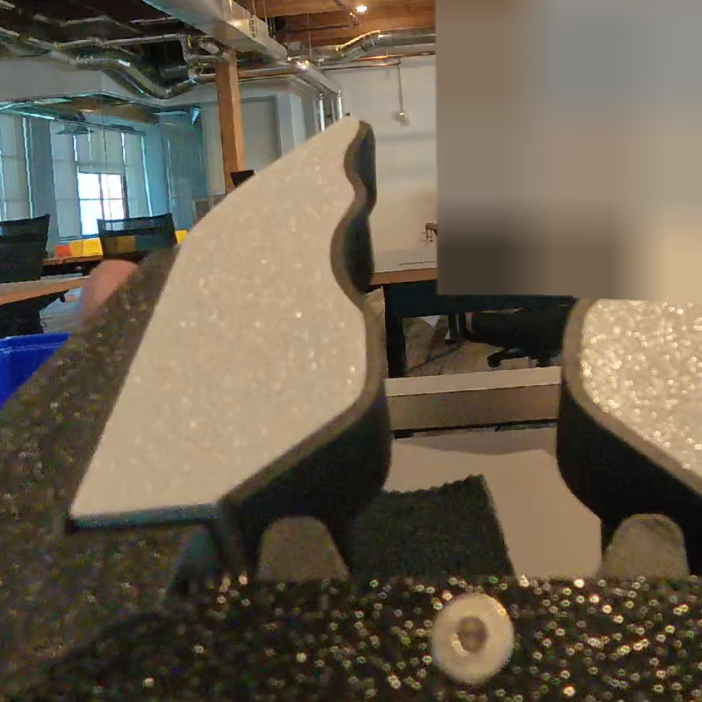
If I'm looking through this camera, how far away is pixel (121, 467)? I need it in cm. approximately 7.7 cm
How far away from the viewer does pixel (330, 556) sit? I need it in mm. approximately 62 mm
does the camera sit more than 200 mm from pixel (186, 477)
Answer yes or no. no
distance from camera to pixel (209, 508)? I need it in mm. approximately 72 mm
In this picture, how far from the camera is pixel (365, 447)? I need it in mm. approximately 83 mm
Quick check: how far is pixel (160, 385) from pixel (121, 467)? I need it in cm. approximately 1.1 cm
